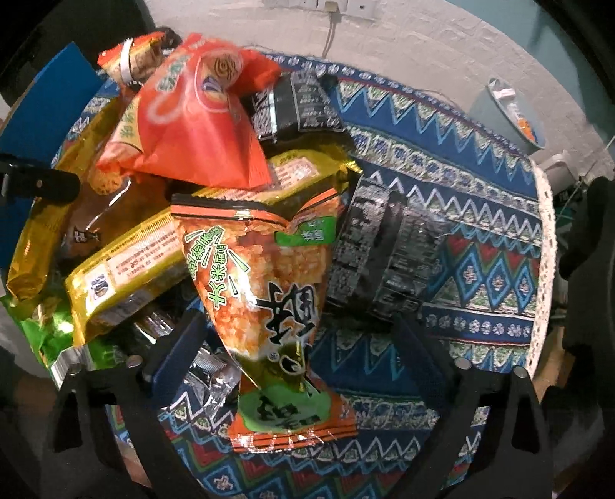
**How far does the camera sit from point (428, 174) (cm)? Format: JSON**
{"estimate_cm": 18}

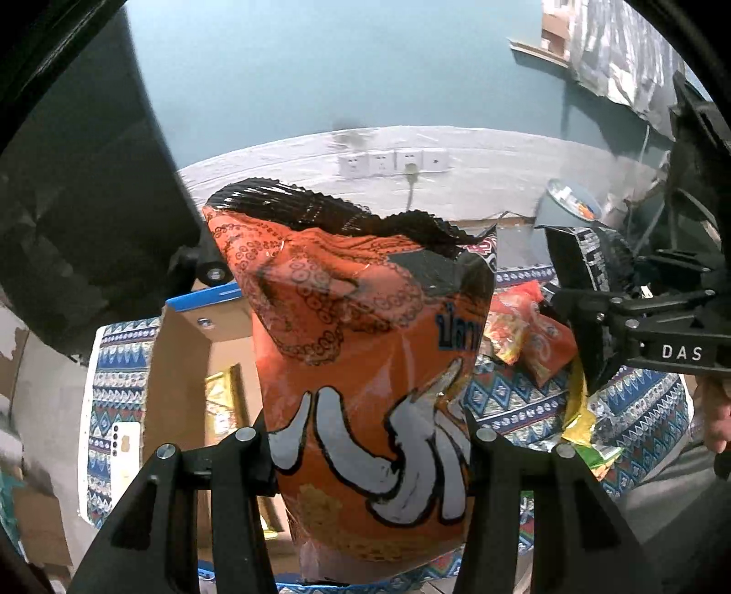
**How far does the camera sit from point (337, 225) (cm)? Format: JSON**
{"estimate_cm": 8}

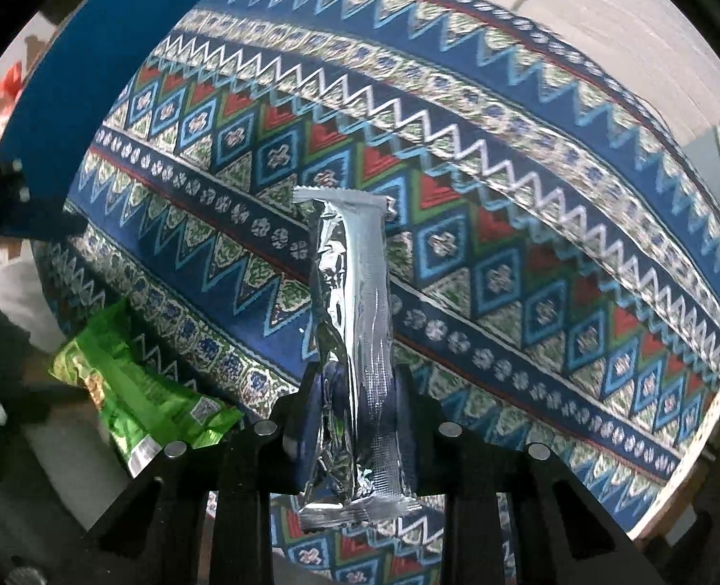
**How far does the camera sit from point (212, 260) (cm)? Format: JSON**
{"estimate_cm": 15}

